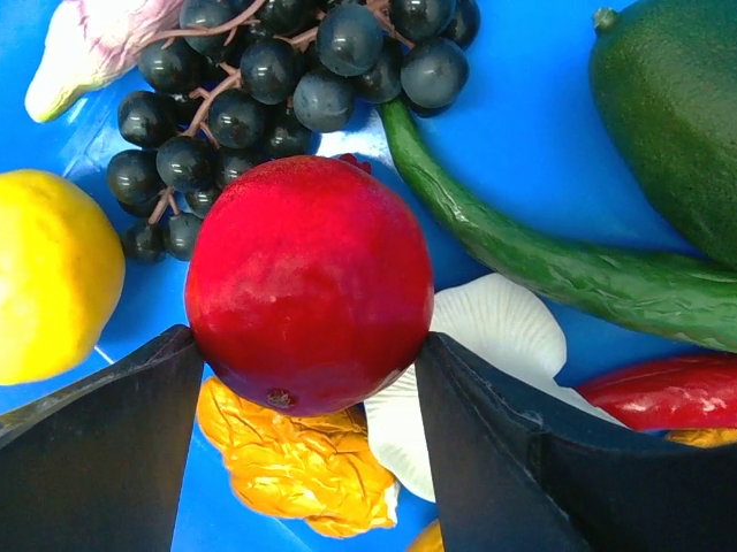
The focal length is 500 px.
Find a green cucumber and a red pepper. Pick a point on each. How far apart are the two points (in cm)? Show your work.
Green cucumber: pixel (571, 271), depth ≈ 14.8 cm
Red pepper: pixel (707, 391), depth ≈ 15.4 cm
Gap in the image plane ≈ 5.9 cm
Depth gap = 15.4 - 14.8 = 0.6 cm
Total distance = √(gap in the image plane² + depth gap²) = √(5.9² + 0.6²) = 5.9 cm
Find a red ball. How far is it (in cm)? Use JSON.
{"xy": [308, 265], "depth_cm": 10.3}
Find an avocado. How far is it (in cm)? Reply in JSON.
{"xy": [721, 114], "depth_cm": 11.5}
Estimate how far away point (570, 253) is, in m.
0.149
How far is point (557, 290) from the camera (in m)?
0.152
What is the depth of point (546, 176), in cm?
16.6
